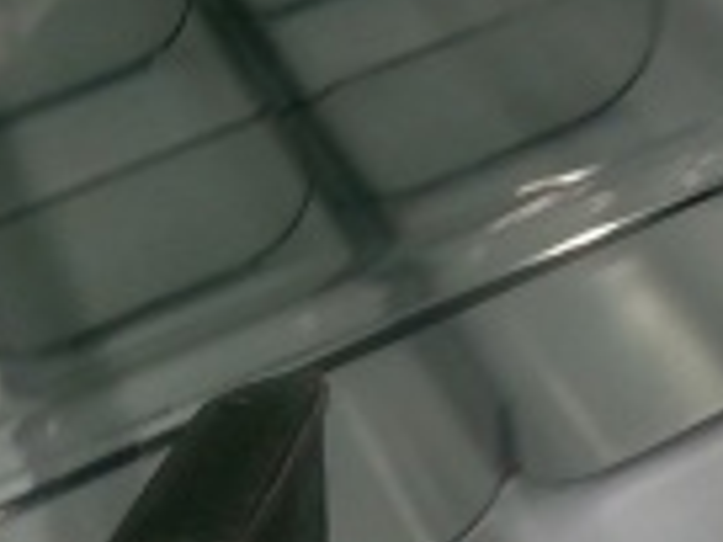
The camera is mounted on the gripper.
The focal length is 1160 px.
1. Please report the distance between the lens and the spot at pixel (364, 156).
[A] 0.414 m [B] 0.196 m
B
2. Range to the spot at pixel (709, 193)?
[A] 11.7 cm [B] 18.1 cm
A
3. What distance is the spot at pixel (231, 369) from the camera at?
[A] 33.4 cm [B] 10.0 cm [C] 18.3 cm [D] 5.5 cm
B
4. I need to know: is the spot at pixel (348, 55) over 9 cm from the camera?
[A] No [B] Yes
B
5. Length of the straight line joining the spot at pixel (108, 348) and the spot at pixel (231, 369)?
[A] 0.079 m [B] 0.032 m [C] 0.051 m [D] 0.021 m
A
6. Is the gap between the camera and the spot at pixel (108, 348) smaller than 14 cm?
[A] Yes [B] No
B
